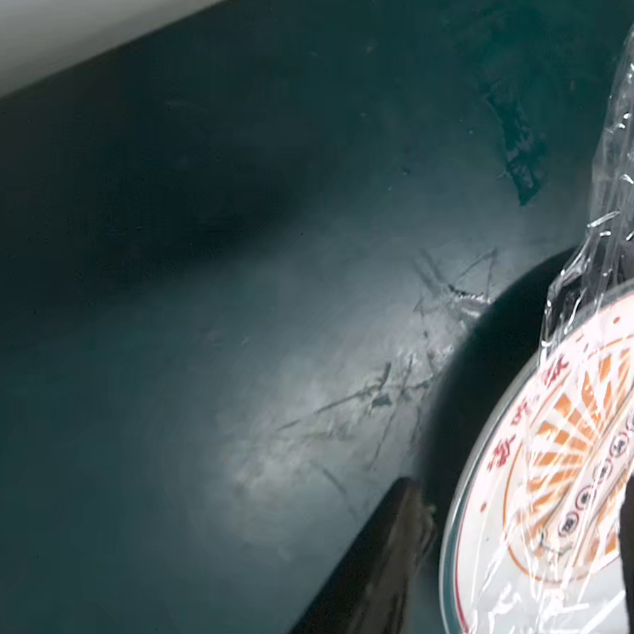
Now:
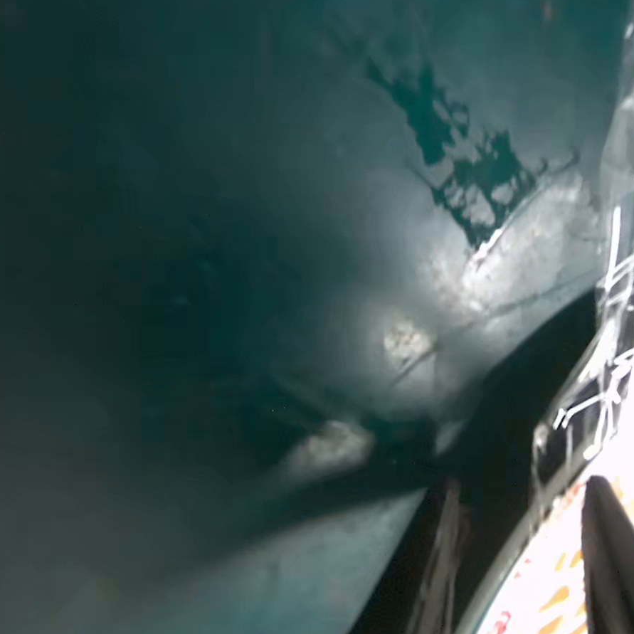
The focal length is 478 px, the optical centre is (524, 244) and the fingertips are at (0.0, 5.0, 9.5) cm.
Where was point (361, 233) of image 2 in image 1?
[472, 177]
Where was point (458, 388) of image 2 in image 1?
[500, 282]
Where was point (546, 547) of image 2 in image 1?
[536, 407]
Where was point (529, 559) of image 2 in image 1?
[524, 407]
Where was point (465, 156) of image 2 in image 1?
[524, 149]
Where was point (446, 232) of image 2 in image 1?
[509, 188]
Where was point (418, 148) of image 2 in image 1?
[504, 140]
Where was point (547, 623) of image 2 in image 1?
[534, 478]
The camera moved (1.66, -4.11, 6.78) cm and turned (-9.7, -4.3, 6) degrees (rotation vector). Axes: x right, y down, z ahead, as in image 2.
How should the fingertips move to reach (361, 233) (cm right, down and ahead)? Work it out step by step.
Same point in image 1: (472, 177)
Lens distortion: small
Without the rotation = (472, 177) rotated by (9.7, 4.3, -6) degrees = (496, 97)
Parallax in y = 97 - 233 = -136 px
Pixels from centre = 97 - 244 = -147 px
Depth = (focal length * move down - pixels from centre * move ahead) / parallax = (478 * (-4.11) - (-147) * 6.78) / (-136) = (-1964.58 - (-996.66)) / (-136) = -967.92 / (-136) = 7.1 cm
Right of the camera = (x - centre x) * depth / focal length = (361 - 524) * 7.1 / 478 = -2.4 cm
Down from the camera = (y - centre y) * depth / focal length = (233 - 244) * 7.1 / 478 = -0.2 cm
Offset = (right, down, depth) - fingertips = (-2.4, -0.2, 7.1) - (0.0, 5.0, 9.5) = (-2.4, -5.2, -2.4) cm
Would the fingertips close on that exact spot? no
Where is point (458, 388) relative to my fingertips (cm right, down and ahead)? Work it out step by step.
Same point in image 1: (500, 282)
Lens distortion: small
Without the rotation = (500, 282) rotated by (9.7, 4.3, -6) degrees = (536, 201)
Parallax in y = 201 - 388 = -187 px
Pixels from centre = 201 - 244 = -43 px
Depth = (focal length * move down - pixels from centre * move ahead) / parallax = (478 * (-4.11) - (-43) * 6.78) / (-187) = (-1964.58 - (-291.54)) / (-187) = -1673.04 / (-187) = 8.9 cm
Right of the camera ≈ -1.2 cm
Down from the camera ≈ 2.5 cm
Offset = (right, down, depth) - fingertips = (-1.2, 2.5, 8.9) - (0.0, 5.0, 9.5) = (-1.2, -2.5, -0.6) cm
Would the fingertips close on that exact spot? no
